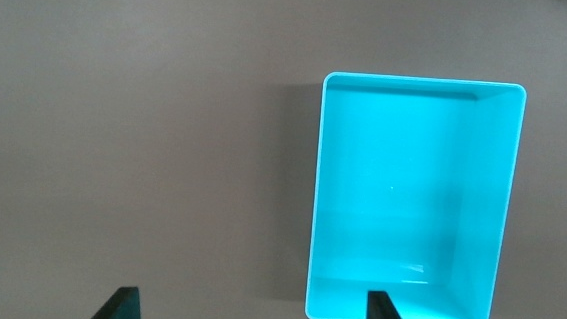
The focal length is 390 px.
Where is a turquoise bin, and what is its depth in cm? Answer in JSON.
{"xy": [416, 152], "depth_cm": 56.6}
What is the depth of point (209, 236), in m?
0.594
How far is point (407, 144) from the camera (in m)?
0.564
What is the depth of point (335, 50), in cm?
54.3
